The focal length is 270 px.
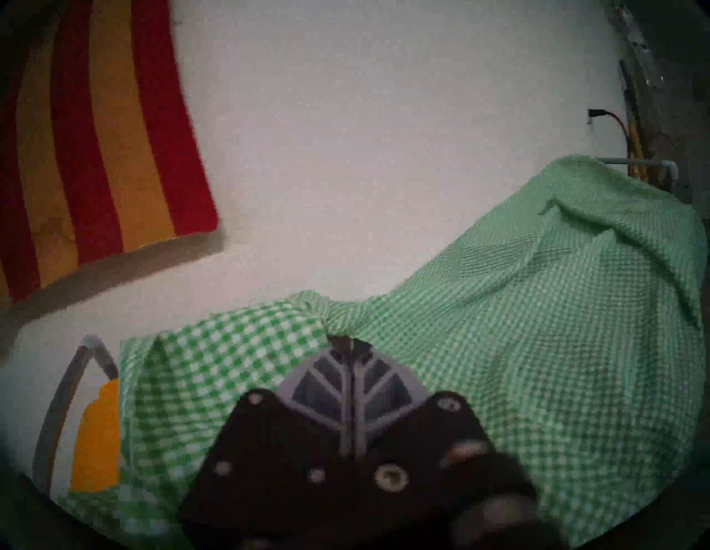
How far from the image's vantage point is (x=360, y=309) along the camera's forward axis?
0.240 metres

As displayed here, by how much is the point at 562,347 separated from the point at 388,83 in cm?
38.4

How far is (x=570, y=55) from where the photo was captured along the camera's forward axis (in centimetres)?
63.0

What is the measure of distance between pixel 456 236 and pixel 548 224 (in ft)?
0.487

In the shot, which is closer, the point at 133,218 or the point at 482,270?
the point at 133,218

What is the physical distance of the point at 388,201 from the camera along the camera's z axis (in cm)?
39.3

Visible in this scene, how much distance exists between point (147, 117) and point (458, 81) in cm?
46.2

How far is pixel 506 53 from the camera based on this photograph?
1.551 feet

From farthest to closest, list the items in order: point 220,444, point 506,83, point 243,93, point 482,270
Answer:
point 506,83, point 482,270, point 243,93, point 220,444

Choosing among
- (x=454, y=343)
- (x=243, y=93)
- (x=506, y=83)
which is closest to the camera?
(x=454, y=343)

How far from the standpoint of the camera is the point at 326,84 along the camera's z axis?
1.037 feet

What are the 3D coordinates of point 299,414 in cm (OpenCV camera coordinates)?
(-1.6, 4.1, 7.6)

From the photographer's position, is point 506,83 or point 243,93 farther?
point 506,83

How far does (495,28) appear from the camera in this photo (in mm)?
447

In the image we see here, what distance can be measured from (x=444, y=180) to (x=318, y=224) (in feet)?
0.780

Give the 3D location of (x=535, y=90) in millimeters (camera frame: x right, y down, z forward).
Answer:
(427, -430, 539)

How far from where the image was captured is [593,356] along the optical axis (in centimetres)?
16.2

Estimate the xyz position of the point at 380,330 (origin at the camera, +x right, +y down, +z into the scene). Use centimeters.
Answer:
(2.5, 5.1, 24.0)

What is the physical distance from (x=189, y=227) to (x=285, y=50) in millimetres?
235

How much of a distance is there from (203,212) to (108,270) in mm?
117

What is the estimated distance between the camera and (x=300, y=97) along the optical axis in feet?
0.998

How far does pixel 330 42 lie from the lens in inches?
12.08

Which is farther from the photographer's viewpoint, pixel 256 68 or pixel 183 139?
pixel 256 68
